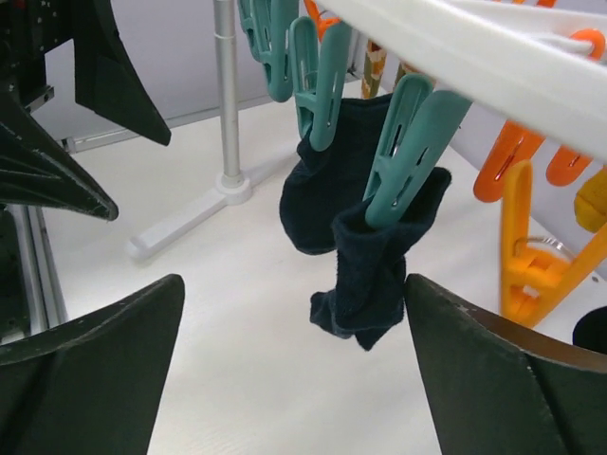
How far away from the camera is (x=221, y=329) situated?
463mm

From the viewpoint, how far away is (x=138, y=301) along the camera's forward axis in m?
0.11

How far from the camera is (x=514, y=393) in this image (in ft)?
0.24

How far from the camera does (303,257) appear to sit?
1.777ft

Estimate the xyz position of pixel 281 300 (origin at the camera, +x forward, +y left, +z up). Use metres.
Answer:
(0.496, 0.030, -0.092)

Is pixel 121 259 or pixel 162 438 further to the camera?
pixel 121 259

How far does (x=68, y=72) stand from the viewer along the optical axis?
62.3 centimetres

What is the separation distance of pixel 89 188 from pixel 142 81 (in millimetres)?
584

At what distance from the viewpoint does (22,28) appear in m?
0.21

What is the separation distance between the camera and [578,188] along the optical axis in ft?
1.92

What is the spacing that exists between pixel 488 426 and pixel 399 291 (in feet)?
0.19

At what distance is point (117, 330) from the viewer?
0.307 ft

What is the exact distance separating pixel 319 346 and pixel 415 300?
1.140 feet

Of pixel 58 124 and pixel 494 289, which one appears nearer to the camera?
pixel 494 289

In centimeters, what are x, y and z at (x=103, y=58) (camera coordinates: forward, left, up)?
(26.1, 14.2, 12.2)

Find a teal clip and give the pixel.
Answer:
(410, 142)

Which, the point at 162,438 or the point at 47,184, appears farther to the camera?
the point at 162,438
